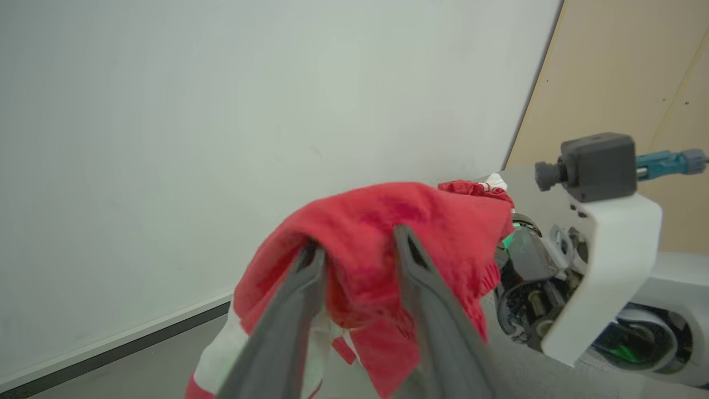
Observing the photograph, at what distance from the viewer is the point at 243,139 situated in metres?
0.584

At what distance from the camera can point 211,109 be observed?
0.519m

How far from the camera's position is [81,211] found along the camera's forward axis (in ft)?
1.452

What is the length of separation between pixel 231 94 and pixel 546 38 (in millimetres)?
1557

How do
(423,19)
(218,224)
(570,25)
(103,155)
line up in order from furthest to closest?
(570,25)
(423,19)
(218,224)
(103,155)

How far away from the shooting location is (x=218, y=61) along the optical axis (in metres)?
0.495

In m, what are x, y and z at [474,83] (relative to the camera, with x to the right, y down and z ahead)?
(0.479, -0.516, 1.071)

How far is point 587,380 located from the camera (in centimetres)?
35.5

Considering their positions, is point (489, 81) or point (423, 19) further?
point (489, 81)

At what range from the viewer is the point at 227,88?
0.524 metres

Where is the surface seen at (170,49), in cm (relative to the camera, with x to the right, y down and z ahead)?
(-31.5, -27.6, 44.3)

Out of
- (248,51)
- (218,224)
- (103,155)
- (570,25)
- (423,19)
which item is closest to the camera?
(103,155)

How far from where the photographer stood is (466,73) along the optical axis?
100.5cm

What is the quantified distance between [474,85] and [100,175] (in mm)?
1204

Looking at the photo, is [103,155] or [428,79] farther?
[428,79]

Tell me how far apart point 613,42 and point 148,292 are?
1.803 metres

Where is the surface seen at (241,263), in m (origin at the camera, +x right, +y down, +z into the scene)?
(-0.299, 0.136, 0.705)

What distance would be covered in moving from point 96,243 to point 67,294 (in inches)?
4.48

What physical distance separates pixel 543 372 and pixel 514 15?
1.266 metres

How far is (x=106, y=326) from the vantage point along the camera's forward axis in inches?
21.12

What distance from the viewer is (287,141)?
2.144 feet

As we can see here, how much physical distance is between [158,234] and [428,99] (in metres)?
0.878

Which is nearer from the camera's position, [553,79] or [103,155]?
[103,155]
